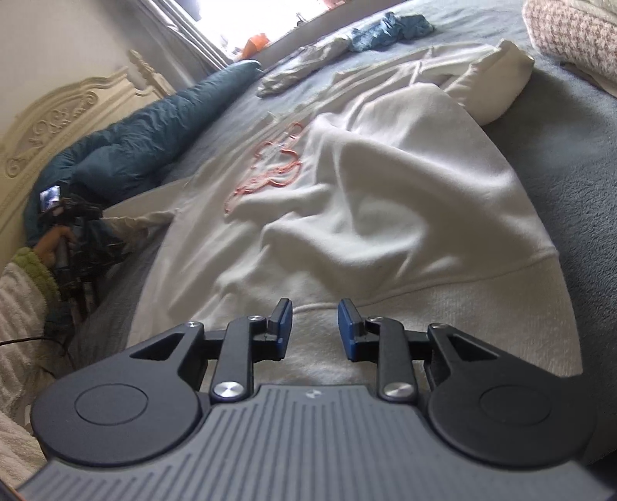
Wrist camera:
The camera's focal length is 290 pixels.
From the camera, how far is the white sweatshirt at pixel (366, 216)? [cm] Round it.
20 cm
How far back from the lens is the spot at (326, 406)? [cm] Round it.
6 cm
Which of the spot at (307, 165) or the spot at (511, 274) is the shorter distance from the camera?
The spot at (511, 274)
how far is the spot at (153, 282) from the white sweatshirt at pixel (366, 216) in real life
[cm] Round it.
36 cm
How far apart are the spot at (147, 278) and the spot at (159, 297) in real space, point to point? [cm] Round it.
10 cm
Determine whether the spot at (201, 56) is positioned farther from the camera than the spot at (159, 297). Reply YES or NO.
YES
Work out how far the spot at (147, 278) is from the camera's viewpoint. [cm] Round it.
43 cm
